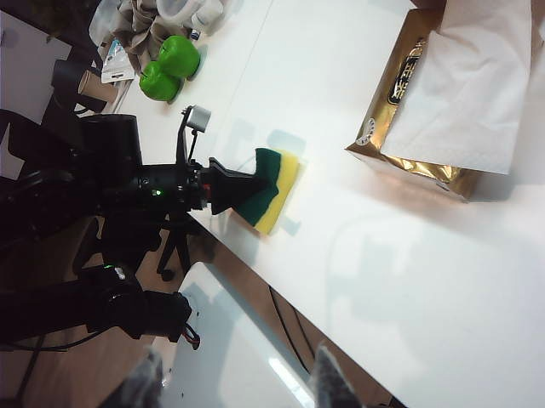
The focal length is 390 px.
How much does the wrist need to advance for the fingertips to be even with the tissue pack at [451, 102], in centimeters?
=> 21.4
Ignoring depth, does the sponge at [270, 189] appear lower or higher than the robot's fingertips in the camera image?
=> higher
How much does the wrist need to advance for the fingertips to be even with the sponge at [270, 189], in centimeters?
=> 36.5
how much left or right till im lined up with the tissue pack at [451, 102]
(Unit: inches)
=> right 5.1
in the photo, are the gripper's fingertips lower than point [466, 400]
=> no
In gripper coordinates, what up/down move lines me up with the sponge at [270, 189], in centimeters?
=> down 16.0
